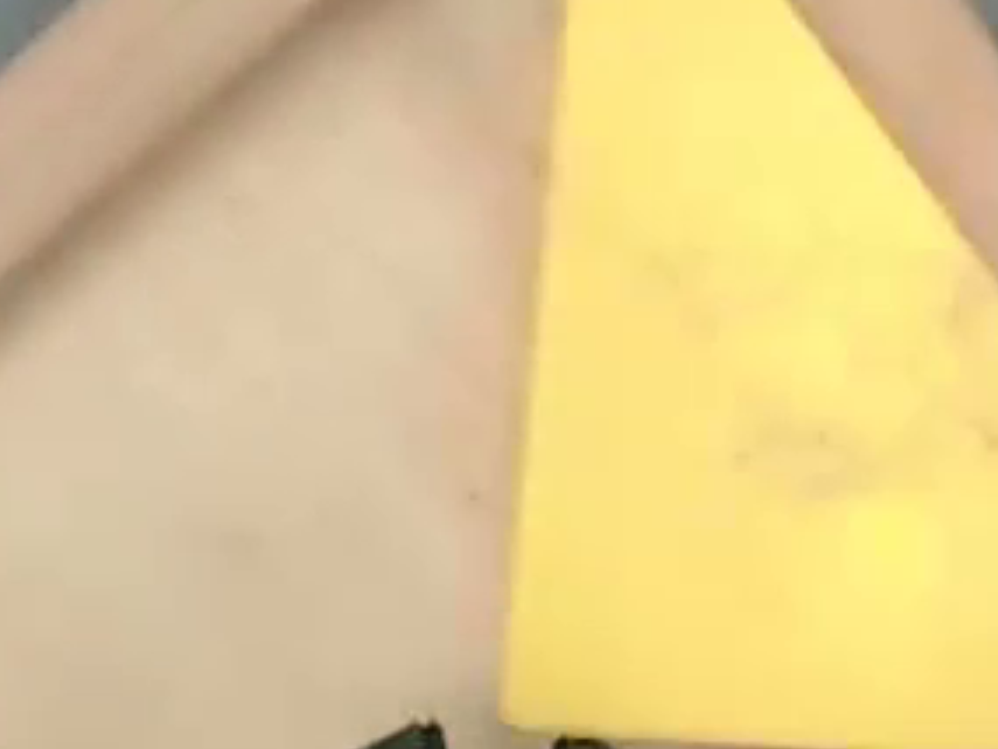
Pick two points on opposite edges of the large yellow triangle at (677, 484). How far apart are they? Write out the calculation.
True size ≈ 4.4 cm
Endpoints: (510, 609), (979, 260)
Size in pixels = √((979 − 510)² + (609 − 260)²) = 585 px
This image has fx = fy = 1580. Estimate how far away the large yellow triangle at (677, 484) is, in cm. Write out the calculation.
Distance from the camera = focal length × true size / size in pixels = 1580 × 4.4 / 585 = 11.9 cm
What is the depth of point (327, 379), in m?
0.124
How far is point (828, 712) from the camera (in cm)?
12.5
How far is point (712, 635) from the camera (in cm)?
12.3
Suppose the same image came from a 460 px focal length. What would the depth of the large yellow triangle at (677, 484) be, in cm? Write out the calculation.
Distance from the camera = focal length × true size / size in pixels = 460 × 4.4 / 585 = 3.5 cm
